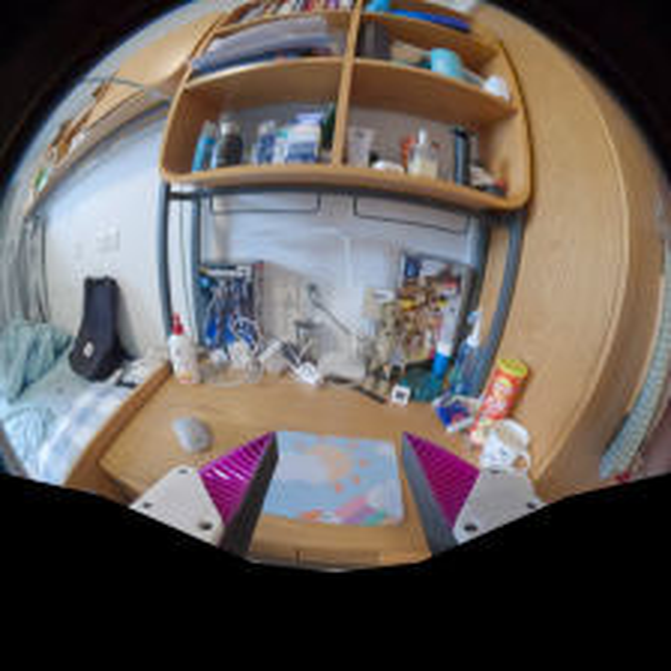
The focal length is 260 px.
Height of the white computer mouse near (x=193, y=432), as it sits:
3.7 centimeters.
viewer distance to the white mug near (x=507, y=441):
40.8 centimeters.
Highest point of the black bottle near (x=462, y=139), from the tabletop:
68.6 centimeters.
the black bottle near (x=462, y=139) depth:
38.4 centimeters.
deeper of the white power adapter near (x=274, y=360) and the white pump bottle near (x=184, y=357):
The white power adapter.
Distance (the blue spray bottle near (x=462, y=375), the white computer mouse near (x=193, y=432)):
70.0 centimeters.
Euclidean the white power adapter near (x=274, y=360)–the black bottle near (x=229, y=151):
55.5 centimeters.
